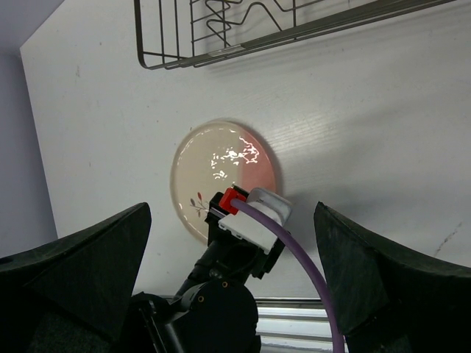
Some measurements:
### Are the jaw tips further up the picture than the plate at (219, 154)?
No.

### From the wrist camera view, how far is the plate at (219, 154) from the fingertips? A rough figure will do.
It measures 333 mm.

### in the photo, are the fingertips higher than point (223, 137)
No.

